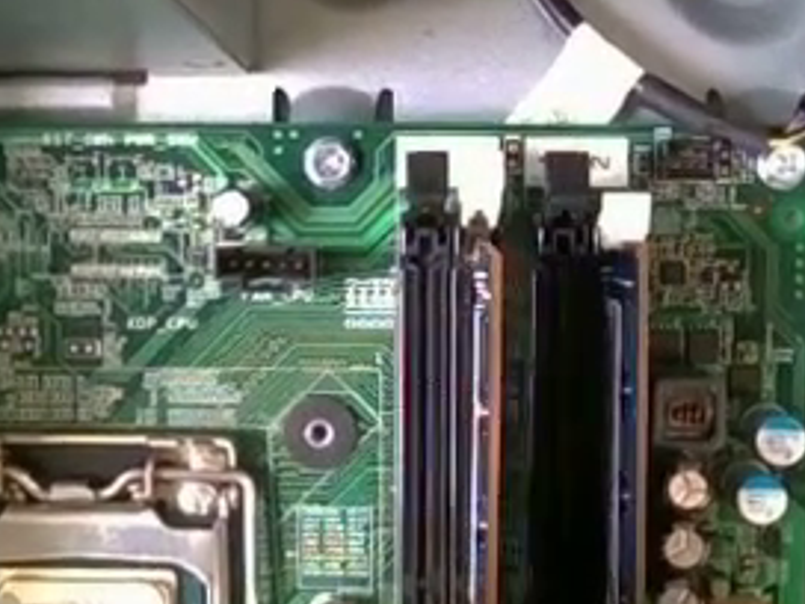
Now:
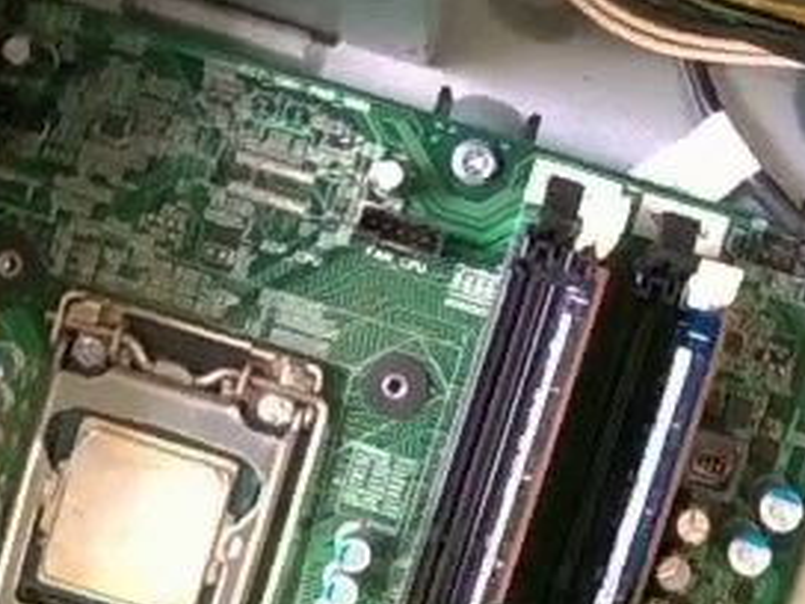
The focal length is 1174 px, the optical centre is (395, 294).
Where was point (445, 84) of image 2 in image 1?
[277, 87]
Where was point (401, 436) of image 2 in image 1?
[343, 486]
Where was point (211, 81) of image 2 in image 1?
[17, 163]
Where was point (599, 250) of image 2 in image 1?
[488, 217]
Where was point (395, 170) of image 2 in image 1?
[237, 200]
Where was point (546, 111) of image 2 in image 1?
[395, 82]
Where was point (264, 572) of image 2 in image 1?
out of view
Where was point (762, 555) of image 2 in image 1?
[775, 497]
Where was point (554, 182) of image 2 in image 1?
[413, 158]
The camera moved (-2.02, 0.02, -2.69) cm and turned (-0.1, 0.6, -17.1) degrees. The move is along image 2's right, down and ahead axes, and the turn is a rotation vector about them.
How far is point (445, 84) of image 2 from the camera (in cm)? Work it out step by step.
Match in image 1: (277, 87)
Lens distortion: small
Without the rotation = (277, 87) rotated by (0.1, -0.6, 17.1) degrees = (331, 57)
Disparity in x = 331 − 445 = -114 px
Pixels from centre = 331 − 395 = -64 px
Depth = (focal length × move right − pixels from centre × move ahead) ÷ disparity = (1174 × (-2.02) − (-64) × (-2.69)) ÷ (-114) = (-2371.48 − 172.16) ÷ (-114) = -2543.64 ÷ (-114) = 22.3 cm
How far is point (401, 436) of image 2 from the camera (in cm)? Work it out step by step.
Match in image 1: (343, 486)
Lens distortion: small
Without the rotation = (343, 486) rotated by (0.1, -0.6, 17.1) degrees = (277, 458)
Disparity in x = 277 − 401 = -124 px
Pixels from centre = 277 − 395 = -118 px
Depth = (focal length × move right − pixels from centre × move ahead) ÷ disparity = (1174 × (-2.02) − (-118) × (-2.69)) ÷ (-124) = (-2371.48 − 317.42) ÷ (-124) = -2688.9 ÷ (-124) = 21.7 cm
